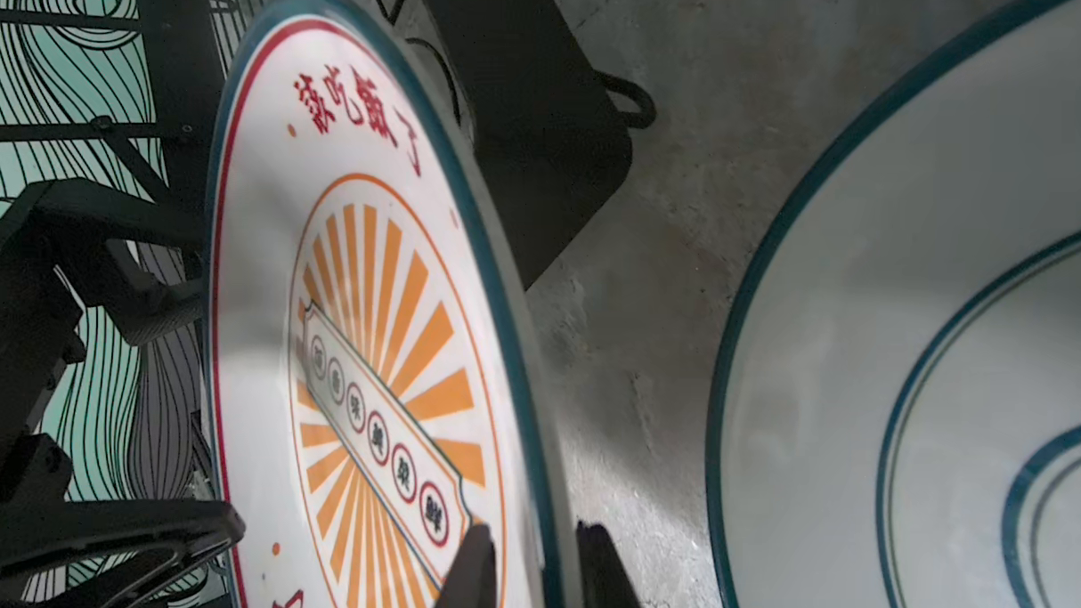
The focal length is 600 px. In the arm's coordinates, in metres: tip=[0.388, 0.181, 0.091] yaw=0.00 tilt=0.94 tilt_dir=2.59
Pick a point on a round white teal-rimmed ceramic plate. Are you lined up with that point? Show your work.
Round white teal-rimmed ceramic plate: at (1036, 412)
Spot straight below the gripper: (794, 423)
Offset right in the picture ≈ 0.047 m
Offset up in the picture ≈ 0.015 m
Picture right, in the arm's axes = (cos(yaw), sin(yaw)) = (cos(0.00), sin(0.00)) = (1.000, 0.000)
Picture up, in the arm's axes = (-sin(yaw), cos(yaw)) = (0.000, 1.000)
Move = offset right × picture right + offset up × picture up = 0.047 × (1.000, 0.000) + 0.015 × (0.000, 1.000) = (0.047, 0.015) m
Target = tip + move = (0.388, 0.181) + (0.047, 0.015) = (0.435, 0.196) m
Distance to move = √(0.047² + 0.015²) = 0.049 m
Lined up (within 0.02 m)? 0.049 ≥ 0.02, so no
